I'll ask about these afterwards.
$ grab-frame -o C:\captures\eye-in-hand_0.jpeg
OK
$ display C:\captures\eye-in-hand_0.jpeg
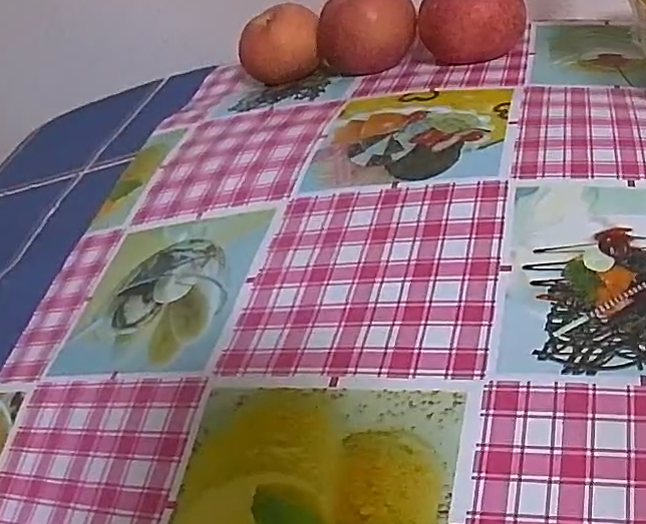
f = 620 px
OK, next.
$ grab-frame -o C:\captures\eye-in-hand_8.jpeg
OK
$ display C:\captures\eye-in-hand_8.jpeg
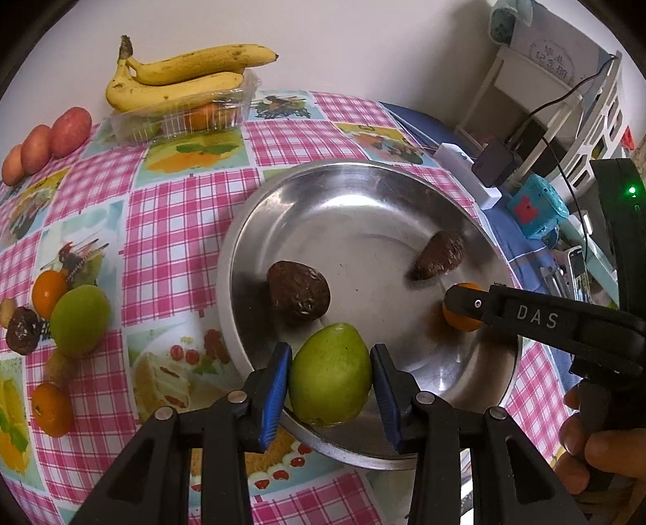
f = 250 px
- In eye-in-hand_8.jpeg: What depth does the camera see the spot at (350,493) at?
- about 10.0 centimetres
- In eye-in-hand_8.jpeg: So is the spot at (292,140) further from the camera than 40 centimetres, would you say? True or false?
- false
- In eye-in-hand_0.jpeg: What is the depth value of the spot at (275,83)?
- about 50.9 centimetres
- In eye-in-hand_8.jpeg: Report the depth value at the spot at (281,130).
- about 27.5 centimetres
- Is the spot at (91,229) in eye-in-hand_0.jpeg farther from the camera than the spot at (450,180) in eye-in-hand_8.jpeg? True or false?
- true
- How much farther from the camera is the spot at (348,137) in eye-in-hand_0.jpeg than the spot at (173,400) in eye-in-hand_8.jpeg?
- 27.7 centimetres
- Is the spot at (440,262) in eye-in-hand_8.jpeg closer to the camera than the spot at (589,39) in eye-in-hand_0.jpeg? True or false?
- true
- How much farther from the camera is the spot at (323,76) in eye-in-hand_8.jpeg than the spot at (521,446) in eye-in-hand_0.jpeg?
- 16.1 centimetres
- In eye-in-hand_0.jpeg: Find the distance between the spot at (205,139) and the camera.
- about 45.9 centimetres
